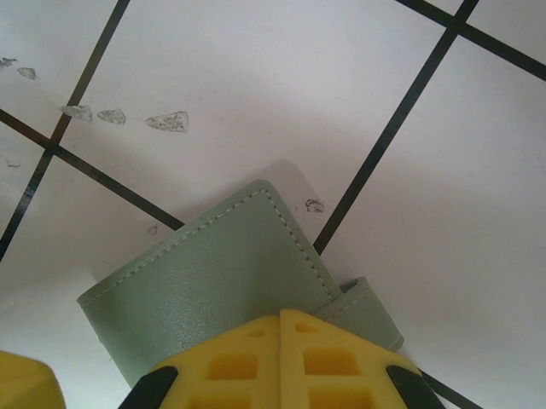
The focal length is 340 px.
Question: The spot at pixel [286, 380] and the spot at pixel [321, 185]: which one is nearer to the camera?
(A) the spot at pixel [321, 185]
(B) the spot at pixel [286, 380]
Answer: B

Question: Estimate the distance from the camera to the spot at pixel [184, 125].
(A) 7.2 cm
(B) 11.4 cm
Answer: B

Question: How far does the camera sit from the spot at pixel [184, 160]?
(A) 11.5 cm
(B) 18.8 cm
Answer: A

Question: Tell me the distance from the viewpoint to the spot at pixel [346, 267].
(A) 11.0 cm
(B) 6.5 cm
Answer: A

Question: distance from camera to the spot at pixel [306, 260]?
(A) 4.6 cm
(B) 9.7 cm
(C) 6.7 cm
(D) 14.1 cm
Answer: B

